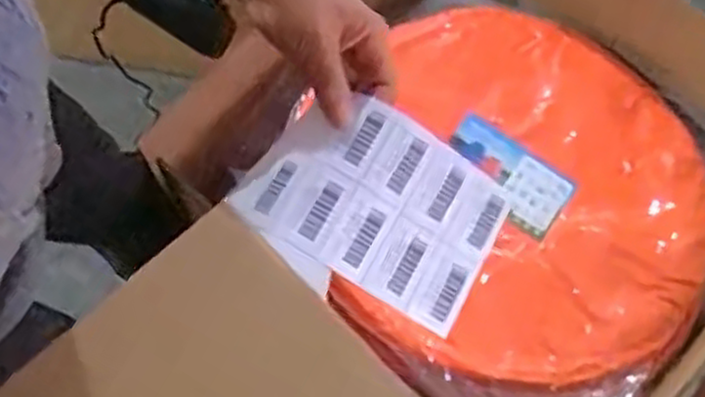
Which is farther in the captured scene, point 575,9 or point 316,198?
point 575,9

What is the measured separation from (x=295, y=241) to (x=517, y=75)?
0.728 metres

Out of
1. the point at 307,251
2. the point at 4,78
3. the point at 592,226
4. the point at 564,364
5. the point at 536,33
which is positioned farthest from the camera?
the point at 536,33

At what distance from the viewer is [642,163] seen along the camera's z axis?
100.6cm

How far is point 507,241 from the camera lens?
38.38 inches

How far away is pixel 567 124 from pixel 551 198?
4.93 inches

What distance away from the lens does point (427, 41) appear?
1.112 metres

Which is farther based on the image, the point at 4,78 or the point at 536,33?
the point at 536,33

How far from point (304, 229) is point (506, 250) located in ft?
1.881

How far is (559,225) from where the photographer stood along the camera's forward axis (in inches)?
38.78

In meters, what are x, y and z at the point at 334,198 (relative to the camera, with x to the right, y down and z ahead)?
(-0.011, 0.000, 0.446)

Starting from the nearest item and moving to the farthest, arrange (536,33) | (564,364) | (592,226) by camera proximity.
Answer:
(564,364) < (592,226) < (536,33)

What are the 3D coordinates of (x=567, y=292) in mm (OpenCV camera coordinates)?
(267, 117, 934)

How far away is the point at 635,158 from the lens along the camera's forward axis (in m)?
1.013

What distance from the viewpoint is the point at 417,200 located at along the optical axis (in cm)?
45.9

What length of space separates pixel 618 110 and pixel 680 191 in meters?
0.140

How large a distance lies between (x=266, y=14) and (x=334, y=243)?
0.484 ft

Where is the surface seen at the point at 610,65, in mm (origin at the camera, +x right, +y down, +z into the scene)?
(373, -193, 1089)

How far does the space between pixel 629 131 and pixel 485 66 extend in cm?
22.1

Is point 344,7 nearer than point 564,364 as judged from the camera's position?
Yes

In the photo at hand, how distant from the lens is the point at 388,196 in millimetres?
452

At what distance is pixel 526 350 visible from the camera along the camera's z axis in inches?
34.72

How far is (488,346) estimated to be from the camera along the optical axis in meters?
0.878
